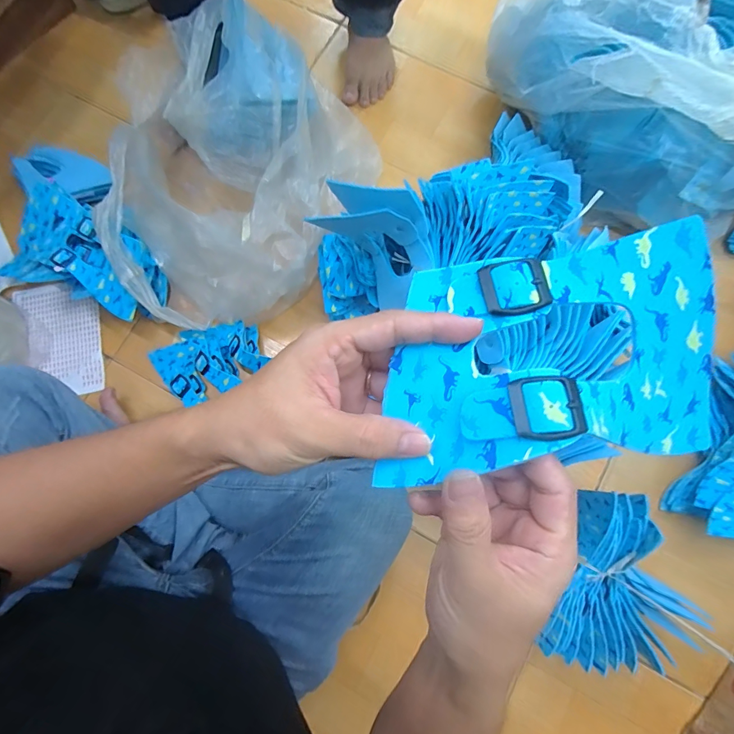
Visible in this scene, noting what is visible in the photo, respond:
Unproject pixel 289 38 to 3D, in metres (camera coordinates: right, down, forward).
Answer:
(-0.136, -0.559, 0.693)

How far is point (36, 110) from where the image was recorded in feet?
2.475

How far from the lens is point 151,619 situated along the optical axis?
326mm

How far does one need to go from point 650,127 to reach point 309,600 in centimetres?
77.3

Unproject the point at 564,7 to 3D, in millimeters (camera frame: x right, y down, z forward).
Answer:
(268, -490, 580)

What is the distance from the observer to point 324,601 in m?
0.441

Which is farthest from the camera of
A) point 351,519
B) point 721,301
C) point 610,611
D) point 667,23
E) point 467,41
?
point 467,41

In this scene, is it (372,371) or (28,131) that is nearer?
(372,371)

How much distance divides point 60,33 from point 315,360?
3.559 feet

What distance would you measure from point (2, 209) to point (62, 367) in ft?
1.309

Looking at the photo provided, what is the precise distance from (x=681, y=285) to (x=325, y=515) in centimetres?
38.8

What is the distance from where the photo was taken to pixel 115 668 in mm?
224

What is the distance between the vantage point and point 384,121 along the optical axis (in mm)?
772

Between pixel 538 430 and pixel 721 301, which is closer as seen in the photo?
pixel 538 430

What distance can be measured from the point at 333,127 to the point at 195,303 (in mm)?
402

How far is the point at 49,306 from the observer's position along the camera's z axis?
2.208 ft

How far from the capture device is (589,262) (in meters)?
0.213

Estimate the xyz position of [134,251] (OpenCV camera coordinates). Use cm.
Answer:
(-35.6, -17.4, 58.7)

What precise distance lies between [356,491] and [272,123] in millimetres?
546

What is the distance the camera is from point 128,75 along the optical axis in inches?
22.42

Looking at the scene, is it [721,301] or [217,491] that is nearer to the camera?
[217,491]

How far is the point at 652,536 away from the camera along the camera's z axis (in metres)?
0.474

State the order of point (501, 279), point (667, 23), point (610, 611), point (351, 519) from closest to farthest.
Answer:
point (501, 279)
point (351, 519)
point (610, 611)
point (667, 23)
